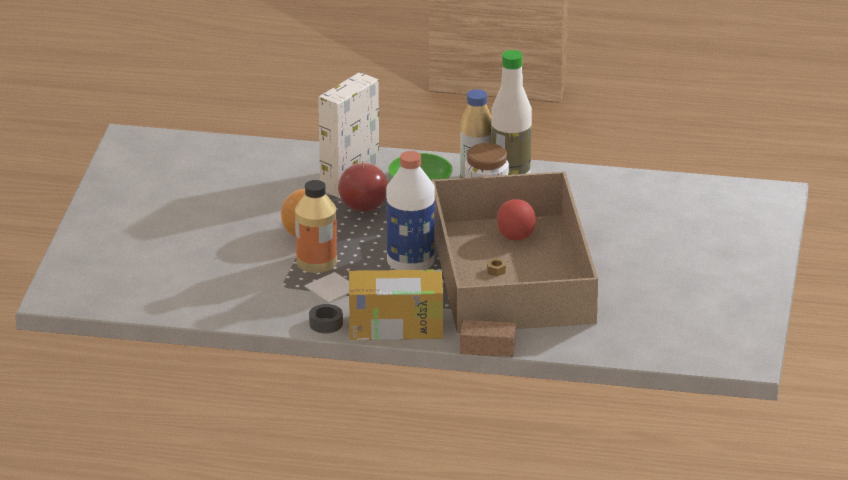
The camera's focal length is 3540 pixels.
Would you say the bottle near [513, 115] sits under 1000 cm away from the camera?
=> yes
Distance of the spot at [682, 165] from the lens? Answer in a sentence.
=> The spot at [682, 165] has a depth from the camera of 720 cm.
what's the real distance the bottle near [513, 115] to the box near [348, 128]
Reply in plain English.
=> Straight-line distance, the bottle near [513, 115] to the box near [348, 128]: 25 cm.
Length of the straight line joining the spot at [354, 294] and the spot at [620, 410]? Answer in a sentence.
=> The estimated distance from the spot at [620, 410] to the spot at [354, 294] is 159 cm.
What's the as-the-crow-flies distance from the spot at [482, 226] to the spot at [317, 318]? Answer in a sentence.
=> As the crow flies, the spot at [482, 226] to the spot at [317, 318] is 36 cm.
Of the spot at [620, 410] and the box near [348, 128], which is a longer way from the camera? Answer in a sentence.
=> For the spot at [620, 410] versus the box near [348, 128], the deeper object is the spot at [620, 410].
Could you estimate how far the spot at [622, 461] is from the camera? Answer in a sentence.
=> The photo places the spot at [622, 461] at a depth of 631 cm.
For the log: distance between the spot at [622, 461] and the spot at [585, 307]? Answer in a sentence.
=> Taking depth into account, the spot at [622, 461] and the spot at [585, 307] are 135 cm apart.
